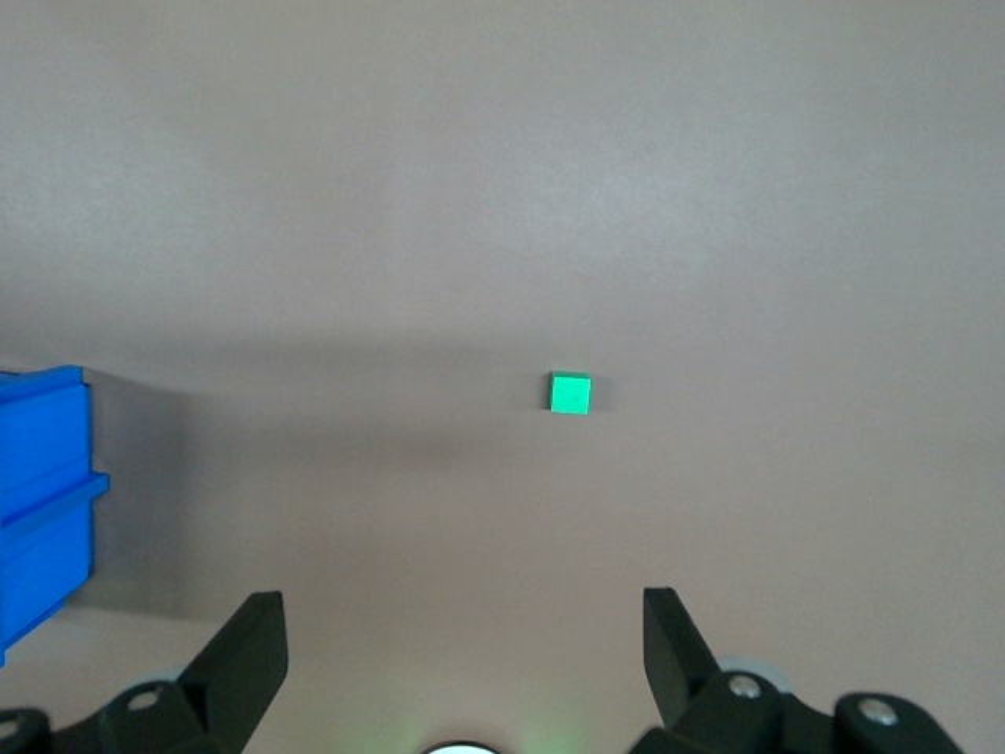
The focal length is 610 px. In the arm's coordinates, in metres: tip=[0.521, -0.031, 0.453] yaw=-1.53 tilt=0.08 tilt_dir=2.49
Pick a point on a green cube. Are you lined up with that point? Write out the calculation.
Green cube: pixel (570, 393)
Spot straight below the gripper: (514, 358)
Gap right in the picture: about 0.055 m
Gap up in the picture: about -0.030 m
Picture right, in the arm's axes = (cos(yaw), sin(yaw)) = (cos(-1.53), sin(-1.53)) = (0.041, -0.999)
Picture up, in the arm's axes = (-sin(yaw), cos(yaw)) = (0.999, 0.041)
Move = gap right * picture right + gap up * picture up = 0.055 * (0.041, -0.999) + (-0.030) * (0.999, 0.041) = (-0.028, -0.056) m
New position = tip + move = (0.521, -0.031) + (-0.028, -0.056) = (0.493, -0.087) m
Distance to move = sqrt((-0.028)^2 + (-0.056)^2) = 0.063 m
Lined up (within 0.02 m)? 0.063 >= 0.02, so no
